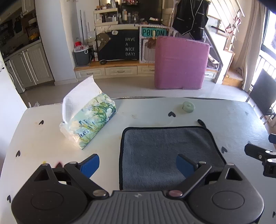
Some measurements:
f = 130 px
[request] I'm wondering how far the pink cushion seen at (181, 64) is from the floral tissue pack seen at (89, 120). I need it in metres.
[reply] Estimated: 1.557 m.
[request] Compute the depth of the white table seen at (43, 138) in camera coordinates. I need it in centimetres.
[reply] Estimated at 36.9 cm.
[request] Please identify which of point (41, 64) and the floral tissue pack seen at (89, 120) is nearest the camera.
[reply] The floral tissue pack seen at (89, 120) is nearer the lens.
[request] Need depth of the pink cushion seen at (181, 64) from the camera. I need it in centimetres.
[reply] 147.9 cm from the camera.
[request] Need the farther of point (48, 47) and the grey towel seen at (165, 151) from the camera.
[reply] Point (48, 47) is the more distant one.
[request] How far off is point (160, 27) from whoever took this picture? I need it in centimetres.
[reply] That's 129.9 cm.
